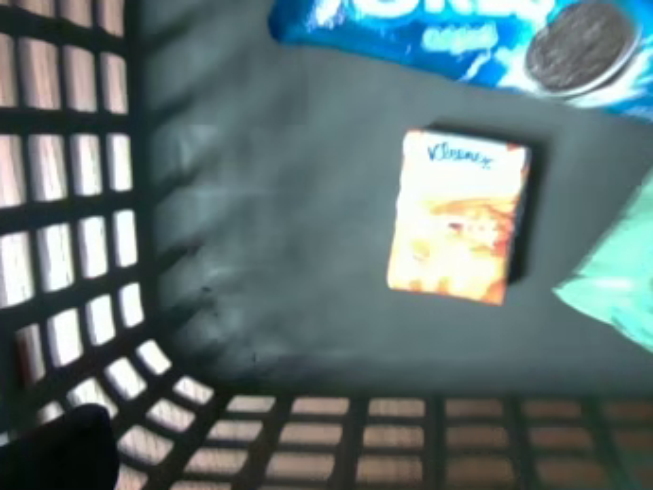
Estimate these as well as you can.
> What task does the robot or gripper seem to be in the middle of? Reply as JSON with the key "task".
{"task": "picking items from or placing items into a basket"}
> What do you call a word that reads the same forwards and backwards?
A palindrome
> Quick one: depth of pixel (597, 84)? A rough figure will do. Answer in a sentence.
That's 25 centimeters.
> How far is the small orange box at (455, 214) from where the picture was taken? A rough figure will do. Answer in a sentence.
I'd estimate 27 centimeters.
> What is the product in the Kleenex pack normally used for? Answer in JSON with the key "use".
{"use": "wiping the nose or face"}
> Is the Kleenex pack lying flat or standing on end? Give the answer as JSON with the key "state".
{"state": "lying flat"}
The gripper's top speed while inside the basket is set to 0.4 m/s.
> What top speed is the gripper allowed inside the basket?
The gripper is allowed a top speed of 0.4 m/s inside the basket.
